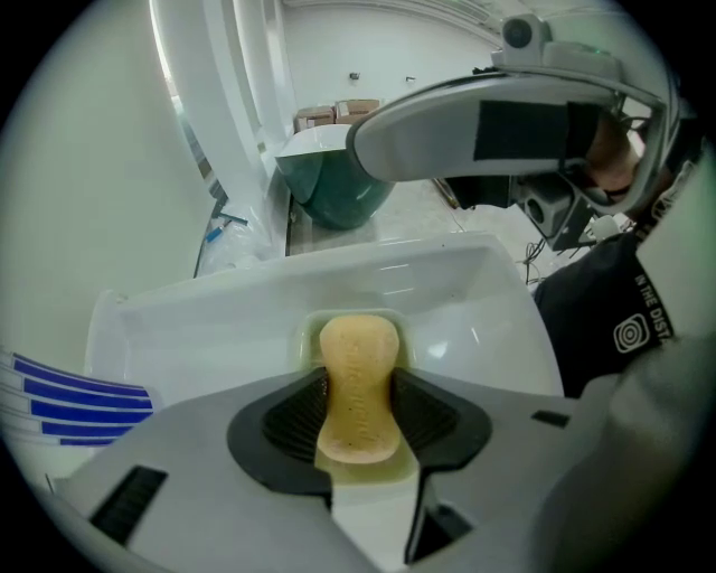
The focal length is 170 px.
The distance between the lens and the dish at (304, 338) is 11.7 centimetres.
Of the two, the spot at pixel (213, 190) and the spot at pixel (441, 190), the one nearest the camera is the spot at pixel (213, 190).
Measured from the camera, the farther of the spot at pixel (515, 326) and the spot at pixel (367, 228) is the spot at pixel (367, 228).
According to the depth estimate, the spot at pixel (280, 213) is 109.4 centimetres from the camera.
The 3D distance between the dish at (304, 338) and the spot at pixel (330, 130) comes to 190.7 centimetres.
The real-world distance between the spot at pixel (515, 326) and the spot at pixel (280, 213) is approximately 132.8 centimetres.
